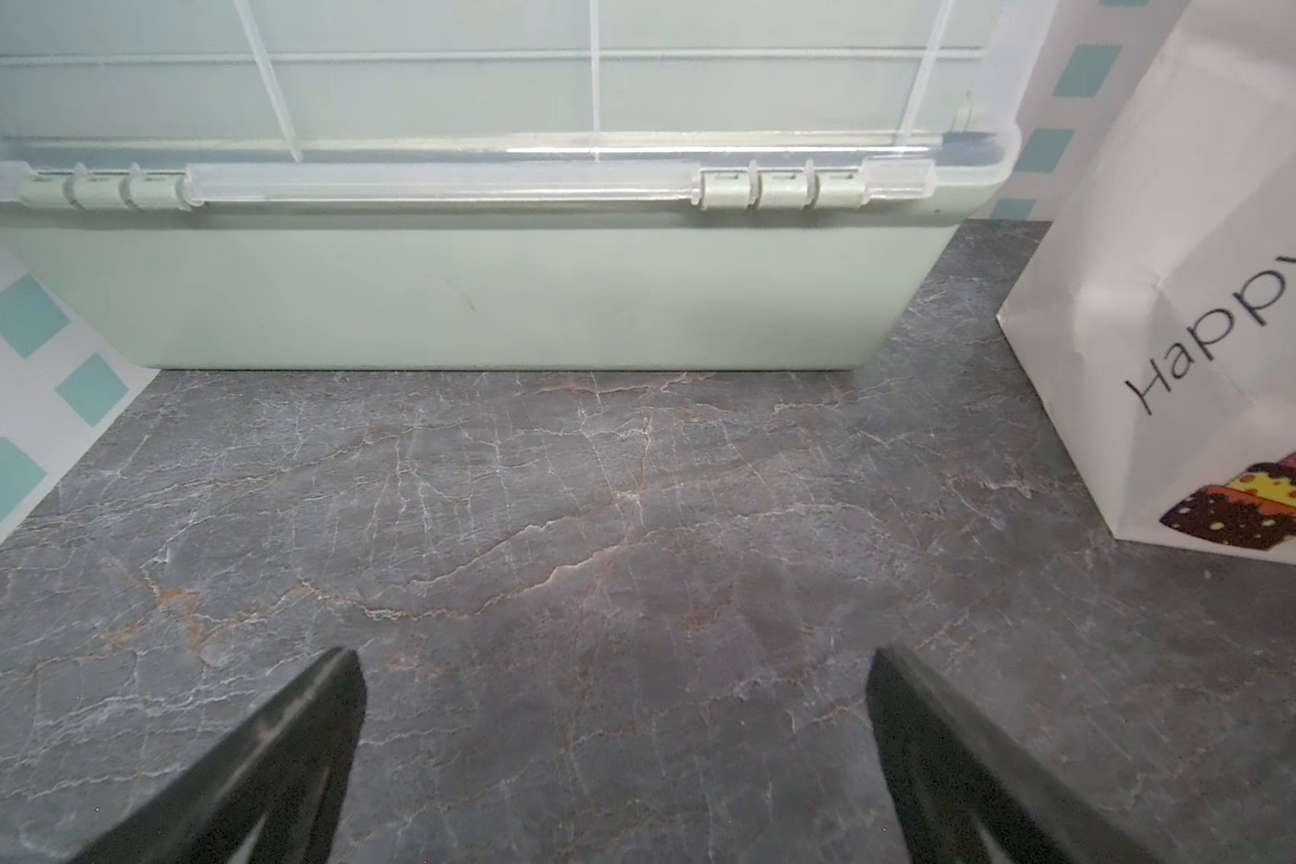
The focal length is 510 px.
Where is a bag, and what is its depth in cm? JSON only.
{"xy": [1165, 315], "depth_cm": 19.5}
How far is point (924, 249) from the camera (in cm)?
21.0
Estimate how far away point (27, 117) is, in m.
0.182
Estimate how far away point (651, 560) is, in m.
0.200
